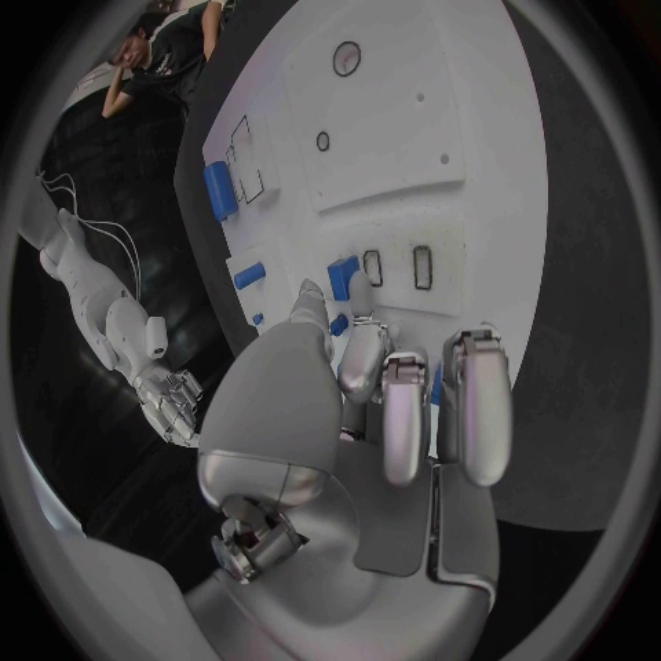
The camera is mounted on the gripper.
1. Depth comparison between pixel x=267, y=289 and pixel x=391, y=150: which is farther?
pixel x=267, y=289
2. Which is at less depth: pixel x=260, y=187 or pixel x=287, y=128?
pixel x=287, y=128
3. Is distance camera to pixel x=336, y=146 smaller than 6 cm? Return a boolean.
false
